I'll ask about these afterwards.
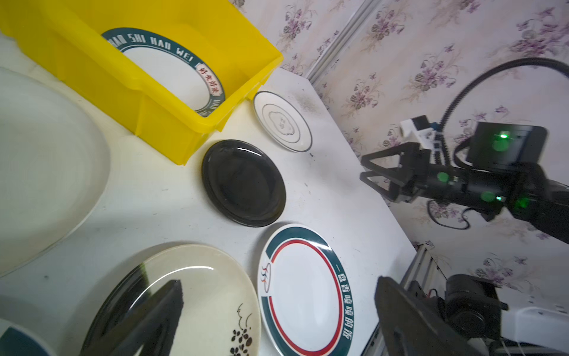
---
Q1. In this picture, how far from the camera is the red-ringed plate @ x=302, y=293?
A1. about 300 millimeters

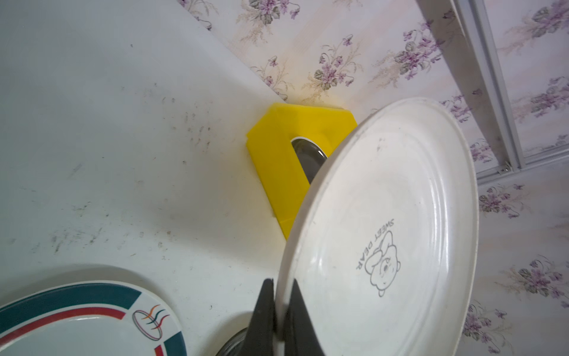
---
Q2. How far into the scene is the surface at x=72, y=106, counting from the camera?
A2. about 221 millimeters

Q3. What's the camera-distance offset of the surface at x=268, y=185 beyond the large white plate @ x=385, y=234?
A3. about 213 millimeters

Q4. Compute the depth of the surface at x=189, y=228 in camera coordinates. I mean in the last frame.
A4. about 258 millimeters

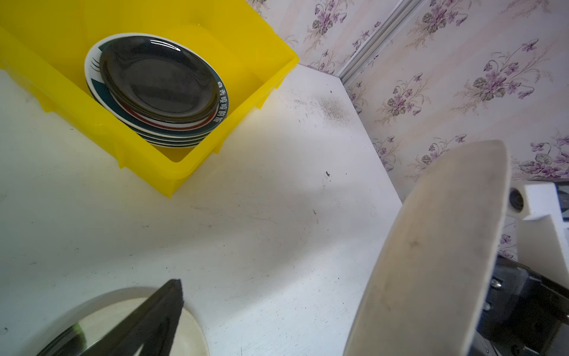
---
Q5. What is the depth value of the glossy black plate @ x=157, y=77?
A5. about 305 millimeters

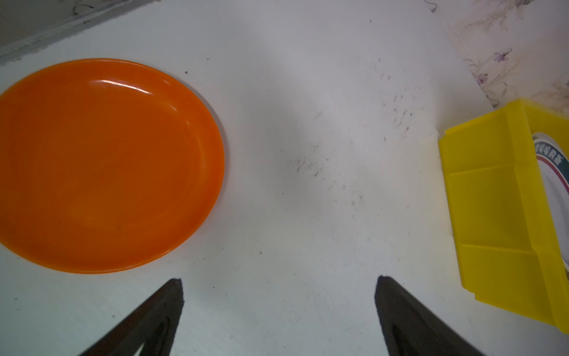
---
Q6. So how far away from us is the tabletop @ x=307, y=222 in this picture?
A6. about 214 millimeters

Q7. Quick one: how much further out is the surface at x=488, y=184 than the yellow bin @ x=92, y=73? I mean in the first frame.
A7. about 85 millimeters

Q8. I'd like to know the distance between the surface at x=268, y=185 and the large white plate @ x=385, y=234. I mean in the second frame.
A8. about 235 millimeters

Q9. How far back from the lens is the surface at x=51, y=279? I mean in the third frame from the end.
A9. about 168 millimeters

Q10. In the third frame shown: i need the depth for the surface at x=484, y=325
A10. about 175 millimeters

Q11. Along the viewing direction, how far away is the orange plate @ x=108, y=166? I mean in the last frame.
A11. about 150 millimeters

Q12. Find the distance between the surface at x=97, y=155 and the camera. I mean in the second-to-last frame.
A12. about 249 millimeters

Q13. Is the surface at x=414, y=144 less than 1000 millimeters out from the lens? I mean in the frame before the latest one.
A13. yes

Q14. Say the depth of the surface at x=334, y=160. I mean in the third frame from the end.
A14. about 80 millimeters

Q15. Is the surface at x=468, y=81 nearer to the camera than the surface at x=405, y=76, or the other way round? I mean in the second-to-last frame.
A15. the surface at x=468, y=81

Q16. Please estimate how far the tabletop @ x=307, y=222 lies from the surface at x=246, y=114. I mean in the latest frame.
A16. about 126 millimeters

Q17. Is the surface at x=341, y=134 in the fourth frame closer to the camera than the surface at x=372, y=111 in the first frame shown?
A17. yes

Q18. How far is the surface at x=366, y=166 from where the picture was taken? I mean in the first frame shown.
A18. about 348 millimeters

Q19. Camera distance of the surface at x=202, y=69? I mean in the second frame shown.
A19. about 379 millimeters

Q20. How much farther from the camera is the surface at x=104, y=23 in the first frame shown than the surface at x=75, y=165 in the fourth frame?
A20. 161 millimeters

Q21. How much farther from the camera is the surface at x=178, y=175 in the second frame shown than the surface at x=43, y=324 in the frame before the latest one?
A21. 96 millimeters

